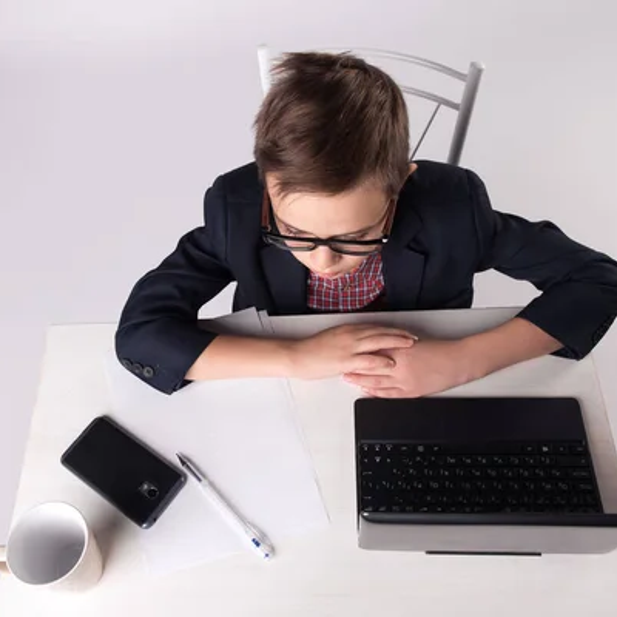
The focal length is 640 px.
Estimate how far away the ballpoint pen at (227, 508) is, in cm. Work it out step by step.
Opposite edges: (175, 454), (273, 555)
Actual size across the view ~ 17.3 cm
Size in the image = sqrt((273 - 175)**2 + (555 - 454)**2) = 141 px
Depth = focal length * actual size / size in the image = 640 * 17.3 / 141 = 78.5 cm
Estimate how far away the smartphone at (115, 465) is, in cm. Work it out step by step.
Opposite edges: (80, 433), (169, 505)
Actual size across the view ~ 14.7 cm
Size in the image = sqrt((169 - 80)**2 + (505 - 433)**2) = 114 px
Depth = focal length * actual size / size in the image = 640 * 14.7 / 114 = 82.5 cm
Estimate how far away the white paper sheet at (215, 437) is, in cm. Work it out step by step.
Opposite edges: (110, 352), (158, 571)
Actual size across the view ~ 29.7 cm
Size in the image = sqrt((158 - 110)**2 + (571 - 352)**2) = 224 px
Depth = focal length * actual size / size in the image = 640 * 29.7 / 224 = 84.9 cm
